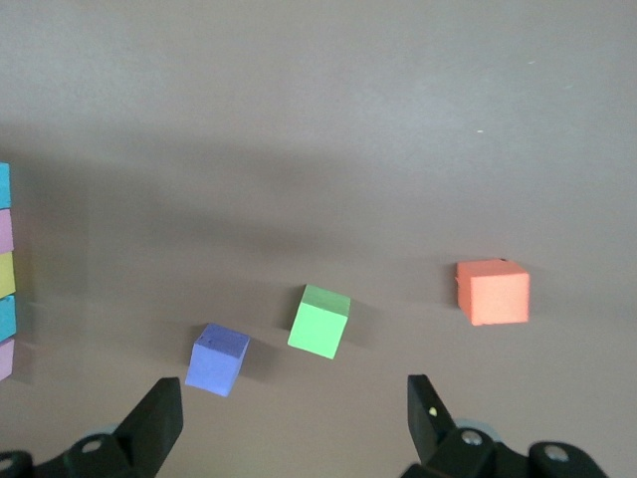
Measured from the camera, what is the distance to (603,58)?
1.341 feet

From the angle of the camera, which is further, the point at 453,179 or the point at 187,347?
the point at 187,347

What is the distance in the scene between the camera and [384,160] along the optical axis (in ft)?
1.500

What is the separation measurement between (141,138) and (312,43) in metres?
0.236

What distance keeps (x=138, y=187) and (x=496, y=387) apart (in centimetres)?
54.5

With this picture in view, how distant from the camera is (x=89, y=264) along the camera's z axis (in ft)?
1.726

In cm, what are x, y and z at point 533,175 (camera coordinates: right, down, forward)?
(24.9, -7.6, 44.7)

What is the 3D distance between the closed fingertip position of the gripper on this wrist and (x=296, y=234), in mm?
334

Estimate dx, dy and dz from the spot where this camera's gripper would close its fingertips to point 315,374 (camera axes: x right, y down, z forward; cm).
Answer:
(0.3, 12.9, 37.8)

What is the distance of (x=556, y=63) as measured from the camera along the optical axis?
0.414 metres

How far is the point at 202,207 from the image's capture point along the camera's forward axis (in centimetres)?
49.1

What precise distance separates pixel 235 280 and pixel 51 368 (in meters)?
0.334

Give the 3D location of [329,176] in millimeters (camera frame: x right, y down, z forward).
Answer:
(11, -77, 467)

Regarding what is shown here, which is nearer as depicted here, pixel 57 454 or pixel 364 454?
pixel 364 454

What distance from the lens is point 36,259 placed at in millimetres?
531

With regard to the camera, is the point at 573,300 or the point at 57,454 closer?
the point at 573,300

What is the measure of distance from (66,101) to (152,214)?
170 mm

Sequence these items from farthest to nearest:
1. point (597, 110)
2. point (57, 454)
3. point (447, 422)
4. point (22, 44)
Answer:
point (57, 454) → point (22, 44) → point (597, 110) → point (447, 422)

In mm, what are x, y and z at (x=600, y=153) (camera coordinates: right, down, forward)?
(318, -99, 434)

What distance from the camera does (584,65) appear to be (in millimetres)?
412

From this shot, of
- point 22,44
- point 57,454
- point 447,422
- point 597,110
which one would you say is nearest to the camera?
point 447,422

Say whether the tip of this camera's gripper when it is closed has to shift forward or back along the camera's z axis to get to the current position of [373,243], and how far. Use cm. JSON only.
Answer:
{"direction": "forward", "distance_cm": 32.1}

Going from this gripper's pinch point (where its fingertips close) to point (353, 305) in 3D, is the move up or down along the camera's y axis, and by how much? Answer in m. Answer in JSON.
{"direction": "down", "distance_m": 0.025}

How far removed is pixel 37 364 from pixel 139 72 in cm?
46.2

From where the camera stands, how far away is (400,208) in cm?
47.0

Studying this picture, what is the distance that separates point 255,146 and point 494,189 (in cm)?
29.0

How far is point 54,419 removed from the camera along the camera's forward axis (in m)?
0.604
